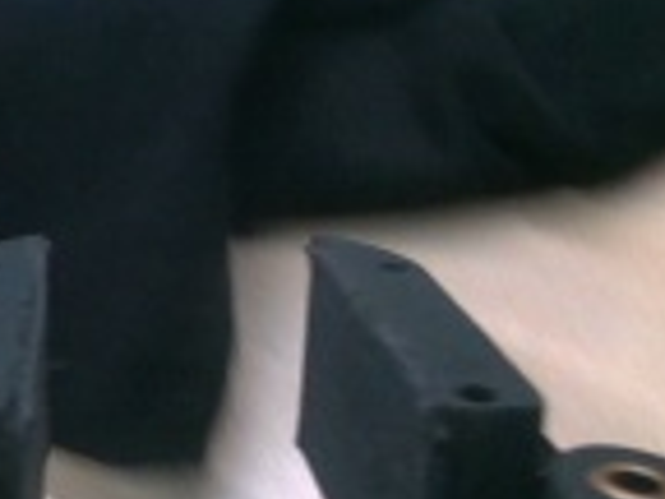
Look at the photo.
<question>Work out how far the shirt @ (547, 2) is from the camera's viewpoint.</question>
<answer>18.9 centimeters</answer>
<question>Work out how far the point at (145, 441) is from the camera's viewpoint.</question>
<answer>13.1 centimeters</answer>
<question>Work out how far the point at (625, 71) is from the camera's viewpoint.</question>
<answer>17.9 centimeters</answer>
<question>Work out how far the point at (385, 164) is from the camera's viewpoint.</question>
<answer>16.7 centimeters</answer>
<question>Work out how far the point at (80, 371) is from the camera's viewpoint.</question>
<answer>13.2 centimeters</answer>
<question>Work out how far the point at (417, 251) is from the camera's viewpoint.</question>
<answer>16.3 centimeters</answer>
